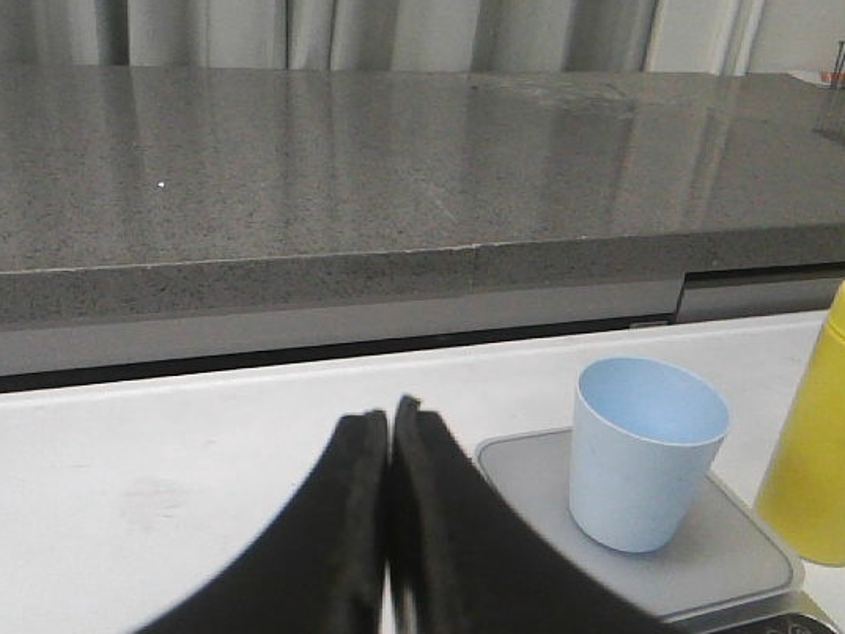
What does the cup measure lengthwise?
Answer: roughly 3.8 inches
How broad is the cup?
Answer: roughly 2.5 inches
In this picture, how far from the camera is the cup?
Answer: roughly 16.2 inches
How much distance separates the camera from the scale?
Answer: roughly 15.4 inches
